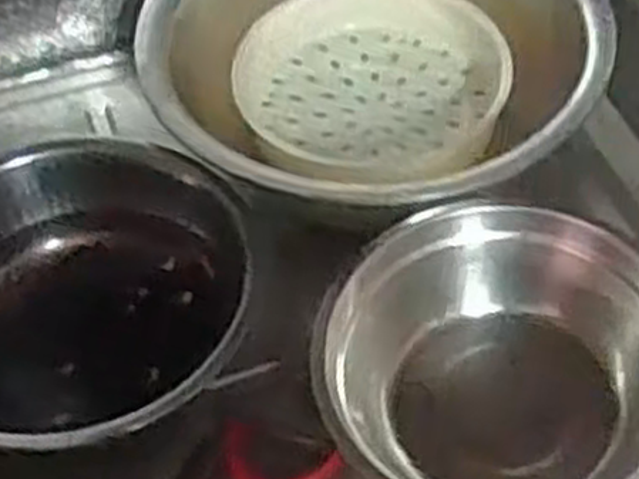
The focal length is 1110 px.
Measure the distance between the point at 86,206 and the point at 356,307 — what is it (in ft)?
0.765

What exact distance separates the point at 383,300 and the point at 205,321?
13.5cm

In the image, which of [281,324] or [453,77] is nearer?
[281,324]

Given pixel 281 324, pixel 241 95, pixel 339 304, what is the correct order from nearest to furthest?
1. pixel 339 304
2. pixel 281 324
3. pixel 241 95

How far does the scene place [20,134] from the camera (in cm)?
93.8

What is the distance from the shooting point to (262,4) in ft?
2.915

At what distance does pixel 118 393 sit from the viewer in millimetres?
744

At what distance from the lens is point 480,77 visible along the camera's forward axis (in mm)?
923

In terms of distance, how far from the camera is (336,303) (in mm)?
696

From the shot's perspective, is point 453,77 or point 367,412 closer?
point 367,412

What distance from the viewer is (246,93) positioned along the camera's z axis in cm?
92.1

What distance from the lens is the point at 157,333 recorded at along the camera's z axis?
30.16 inches

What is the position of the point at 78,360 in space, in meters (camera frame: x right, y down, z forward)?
(-0.159, 0.081, 0.756)

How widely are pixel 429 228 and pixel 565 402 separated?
0.498 ft

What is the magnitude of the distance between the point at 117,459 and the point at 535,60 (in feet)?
1.396

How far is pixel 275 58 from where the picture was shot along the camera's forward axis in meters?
0.945

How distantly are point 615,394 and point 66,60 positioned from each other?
549 millimetres

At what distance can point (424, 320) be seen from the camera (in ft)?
2.385

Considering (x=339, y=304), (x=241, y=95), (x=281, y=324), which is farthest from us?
(x=241, y=95)

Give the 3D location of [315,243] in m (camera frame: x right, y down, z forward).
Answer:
(-0.003, 0.003, 0.782)

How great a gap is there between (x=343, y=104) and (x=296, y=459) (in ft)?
1.120

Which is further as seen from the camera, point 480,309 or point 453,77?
point 453,77

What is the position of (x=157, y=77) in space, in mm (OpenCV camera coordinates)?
(-116, -116, 825)
